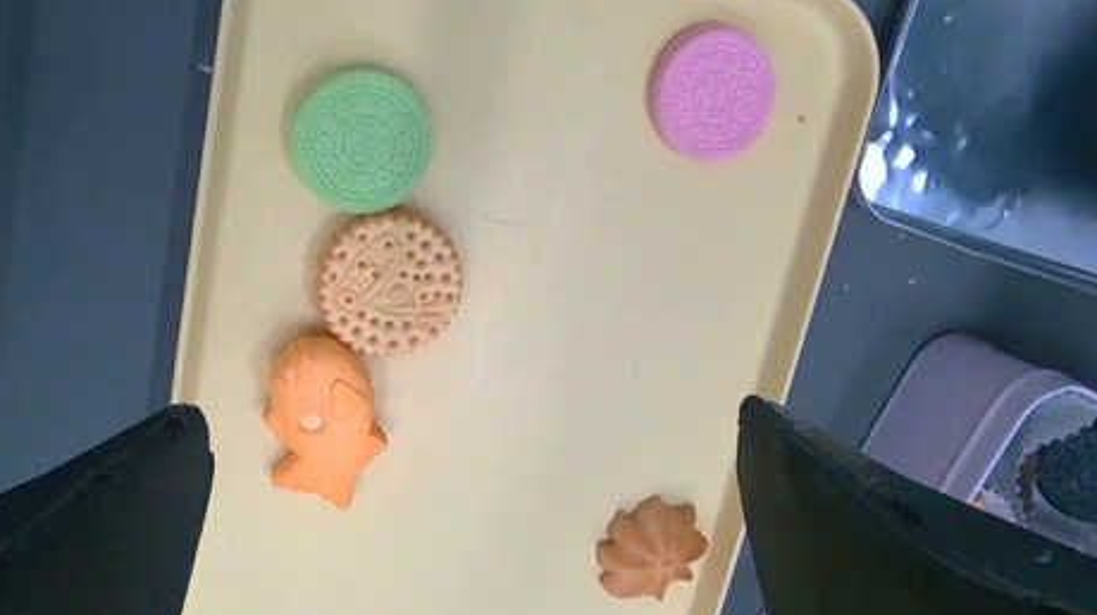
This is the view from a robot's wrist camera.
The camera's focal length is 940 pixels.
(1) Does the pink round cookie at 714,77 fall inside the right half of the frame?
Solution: yes
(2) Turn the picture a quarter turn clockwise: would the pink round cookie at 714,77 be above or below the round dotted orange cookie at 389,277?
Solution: below
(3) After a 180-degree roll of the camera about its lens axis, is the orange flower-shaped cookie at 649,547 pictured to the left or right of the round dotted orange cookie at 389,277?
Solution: left
